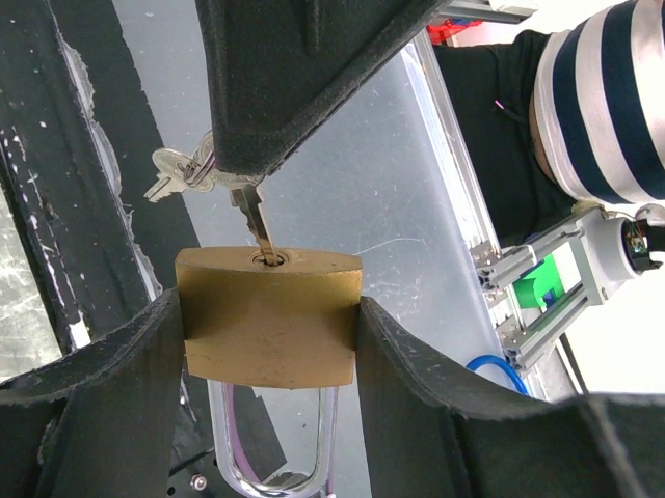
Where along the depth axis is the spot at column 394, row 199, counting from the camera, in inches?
22 inches
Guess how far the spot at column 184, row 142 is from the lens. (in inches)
15 inches
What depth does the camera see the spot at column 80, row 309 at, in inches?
12 inches
